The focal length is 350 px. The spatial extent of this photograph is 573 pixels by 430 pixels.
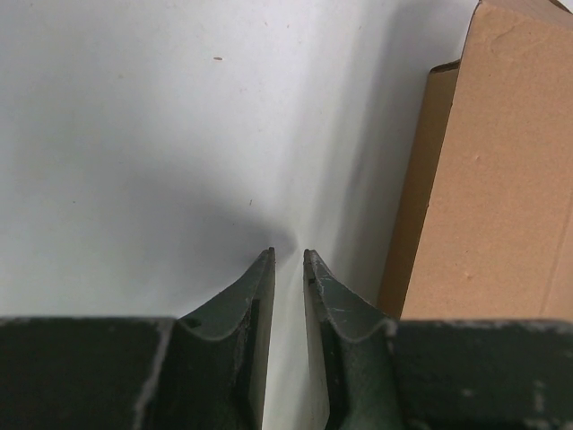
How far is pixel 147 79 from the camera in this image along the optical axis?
0.385 ft

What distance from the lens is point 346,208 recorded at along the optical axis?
0.559 ft

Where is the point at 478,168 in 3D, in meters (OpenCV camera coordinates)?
(0.075, -0.018, 0.134)

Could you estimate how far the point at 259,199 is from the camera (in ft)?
0.478

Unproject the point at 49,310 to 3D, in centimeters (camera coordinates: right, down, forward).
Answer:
(-7.7, 3.1, 11.3)

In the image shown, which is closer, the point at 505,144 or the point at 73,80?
the point at 73,80

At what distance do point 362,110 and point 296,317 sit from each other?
104 millimetres

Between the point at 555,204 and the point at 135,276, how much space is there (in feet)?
0.545

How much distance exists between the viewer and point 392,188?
0.185 metres

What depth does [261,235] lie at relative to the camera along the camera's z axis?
148 mm

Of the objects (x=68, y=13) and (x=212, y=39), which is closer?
(x=68, y=13)

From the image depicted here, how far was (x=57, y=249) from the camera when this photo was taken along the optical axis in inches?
4.38

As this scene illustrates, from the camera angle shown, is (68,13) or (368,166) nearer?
(68,13)

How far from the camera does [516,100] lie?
0.134 m

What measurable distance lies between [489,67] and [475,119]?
0.021m

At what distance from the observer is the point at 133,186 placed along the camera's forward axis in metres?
0.120

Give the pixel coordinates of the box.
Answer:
(502, 179)

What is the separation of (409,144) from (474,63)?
0.191 feet
